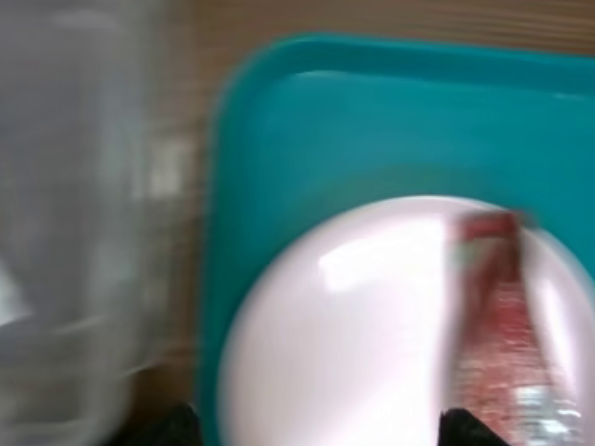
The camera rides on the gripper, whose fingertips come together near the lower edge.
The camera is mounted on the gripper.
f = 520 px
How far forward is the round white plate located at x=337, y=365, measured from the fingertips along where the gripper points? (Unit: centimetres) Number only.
13.2
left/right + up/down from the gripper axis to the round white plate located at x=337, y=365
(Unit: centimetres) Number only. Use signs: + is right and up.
0.8, -9.2
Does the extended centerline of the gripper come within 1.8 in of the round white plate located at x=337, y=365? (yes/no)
No
